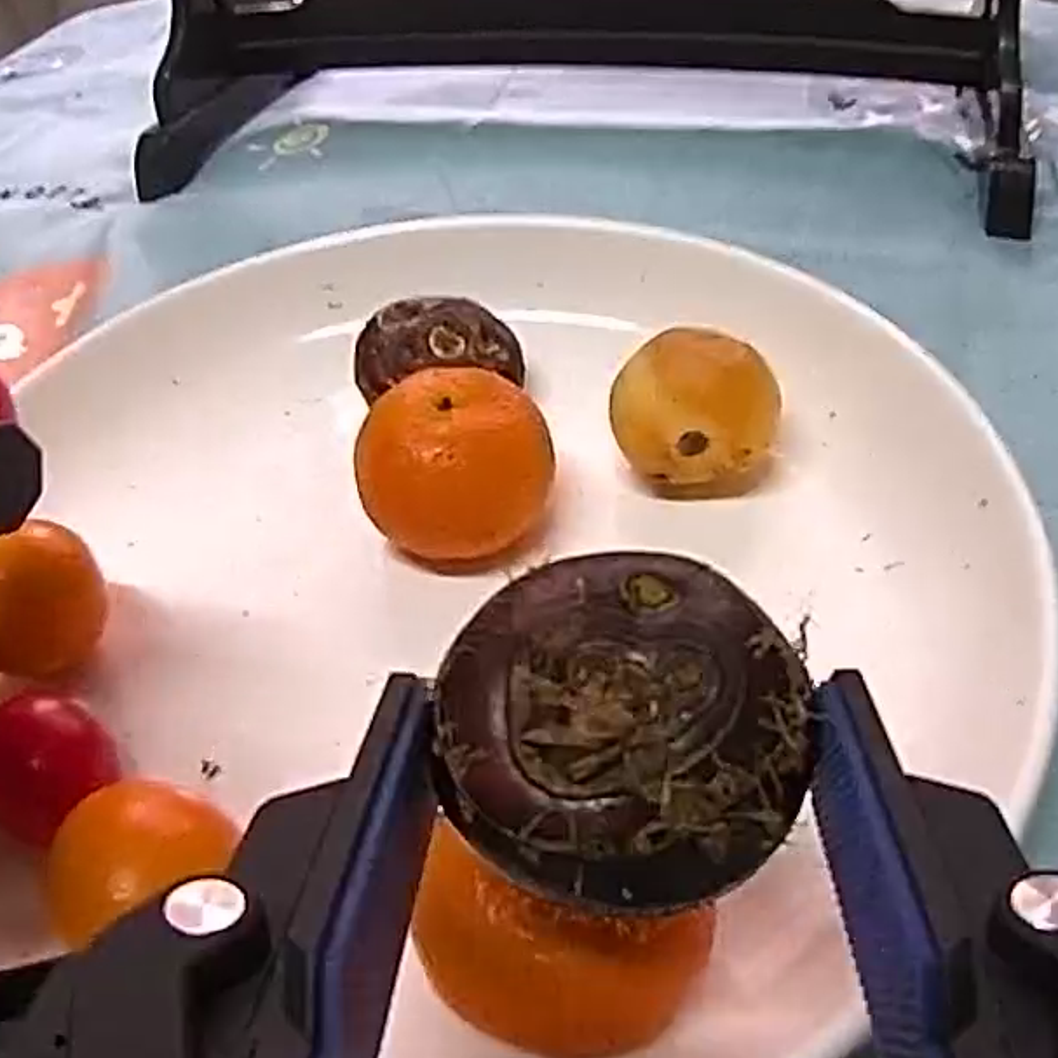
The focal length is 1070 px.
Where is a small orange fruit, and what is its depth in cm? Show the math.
Pixel: (457, 461)
Endpoints: (354, 466), (553, 466)
Size in pixels = 553 − 354 = 199 px
Physical size ≈ 4.4 cm
Distance from the camera = focal length × physical size / size in pixels = 1070 × 4.4 / 199 = 23.7 cm
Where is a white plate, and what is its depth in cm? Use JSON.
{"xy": [196, 429], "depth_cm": 27.6}
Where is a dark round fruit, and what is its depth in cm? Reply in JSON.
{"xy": [623, 712], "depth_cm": 10.8}
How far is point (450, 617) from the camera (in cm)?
22.7
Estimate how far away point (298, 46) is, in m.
0.44
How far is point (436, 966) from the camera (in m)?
0.14
